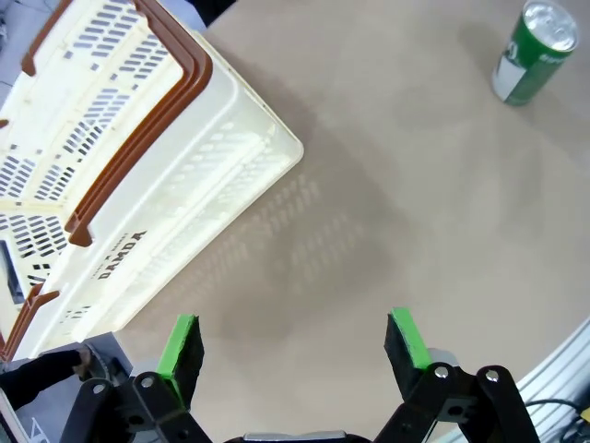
1. Report the depth value at the surface at <230, 306>. Use inches. Just the number.
15.2
2. Tell me whether the surface at <199, 161> is closer to the camera than the surface at <147, 71>. Yes or no?
Yes
3. How much distance separates the camera from the surface at <188, 274>, in inches? Just the number.
15.9
